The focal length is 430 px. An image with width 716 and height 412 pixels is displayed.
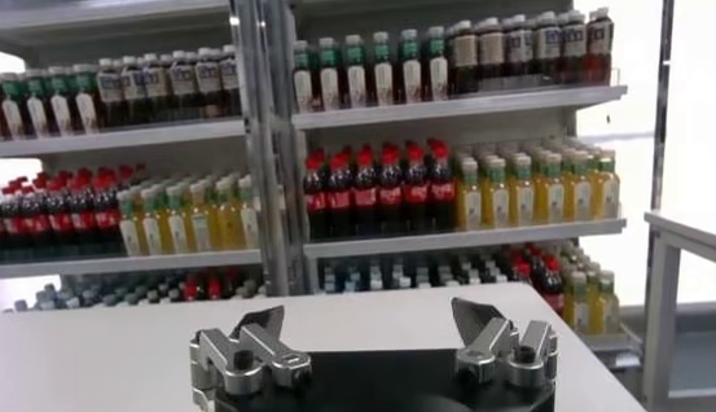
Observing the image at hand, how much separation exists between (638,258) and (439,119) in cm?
94.1

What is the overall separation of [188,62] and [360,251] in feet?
2.327

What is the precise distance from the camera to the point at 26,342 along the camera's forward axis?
0.610 metres

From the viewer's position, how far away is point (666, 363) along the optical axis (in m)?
1.040

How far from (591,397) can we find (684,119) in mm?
1516

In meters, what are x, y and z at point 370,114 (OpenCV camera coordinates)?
(0.034, -0.240, 1.141)

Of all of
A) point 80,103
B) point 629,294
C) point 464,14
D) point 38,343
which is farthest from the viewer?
point 629,294

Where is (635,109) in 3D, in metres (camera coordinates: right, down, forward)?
(0.954, -0.331, 1.476)

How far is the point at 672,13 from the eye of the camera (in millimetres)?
994

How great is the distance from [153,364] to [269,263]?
602 millimetres

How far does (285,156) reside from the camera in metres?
1.183

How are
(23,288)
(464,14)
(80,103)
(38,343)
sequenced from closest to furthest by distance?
(38,343), (80,103), (464,14), (23,288)

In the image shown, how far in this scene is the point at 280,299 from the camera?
0.673 meters

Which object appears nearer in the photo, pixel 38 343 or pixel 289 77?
pixel 38 343

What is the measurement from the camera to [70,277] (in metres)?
1.528

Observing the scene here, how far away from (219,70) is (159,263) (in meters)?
0.569

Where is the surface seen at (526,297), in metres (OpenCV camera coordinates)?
(0.236, 0.128, 0.597)

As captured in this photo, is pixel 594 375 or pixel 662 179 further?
pixel 662 179

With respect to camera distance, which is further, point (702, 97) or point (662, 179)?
point (702, 97)

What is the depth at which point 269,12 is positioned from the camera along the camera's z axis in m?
1.092

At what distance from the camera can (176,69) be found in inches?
46.56

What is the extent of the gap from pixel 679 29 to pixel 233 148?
1547 millimetres

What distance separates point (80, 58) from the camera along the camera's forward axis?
4.971 feet
